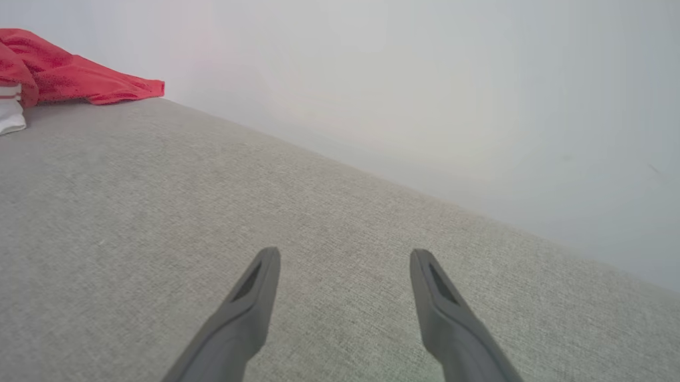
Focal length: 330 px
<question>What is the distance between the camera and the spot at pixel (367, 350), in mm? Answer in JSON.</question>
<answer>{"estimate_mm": 141}</answer>
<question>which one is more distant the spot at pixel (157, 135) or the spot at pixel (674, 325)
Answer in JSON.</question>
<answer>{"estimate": "spot at pixel (157, 135)"}</answer>
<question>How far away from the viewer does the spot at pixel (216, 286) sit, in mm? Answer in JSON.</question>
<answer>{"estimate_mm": 166}</answer>
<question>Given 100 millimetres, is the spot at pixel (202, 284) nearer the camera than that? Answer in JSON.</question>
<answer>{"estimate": false}</answer>
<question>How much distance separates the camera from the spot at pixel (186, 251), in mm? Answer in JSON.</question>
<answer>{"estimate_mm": 188}</answer>
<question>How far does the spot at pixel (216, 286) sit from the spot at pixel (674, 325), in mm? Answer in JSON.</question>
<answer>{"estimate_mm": 251}</answer>
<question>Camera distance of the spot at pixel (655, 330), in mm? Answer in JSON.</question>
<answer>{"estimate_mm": 163}</answer>
